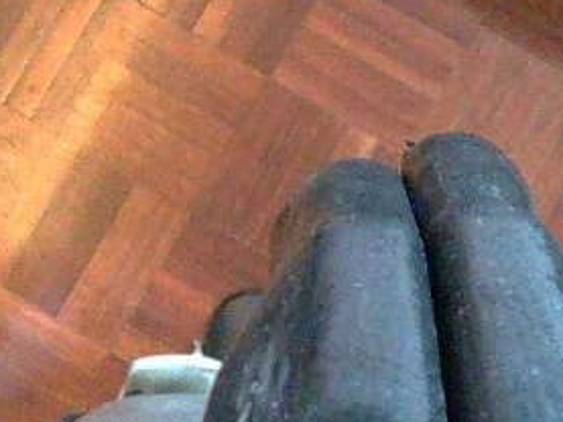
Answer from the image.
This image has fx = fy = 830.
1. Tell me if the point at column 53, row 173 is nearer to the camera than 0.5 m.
no
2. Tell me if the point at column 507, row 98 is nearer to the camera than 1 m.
yes
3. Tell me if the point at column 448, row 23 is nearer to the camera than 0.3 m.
no
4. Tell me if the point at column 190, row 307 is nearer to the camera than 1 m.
yes
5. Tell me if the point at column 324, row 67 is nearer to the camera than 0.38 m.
no
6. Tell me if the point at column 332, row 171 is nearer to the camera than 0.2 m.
yes
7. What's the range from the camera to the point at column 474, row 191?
0.077 m
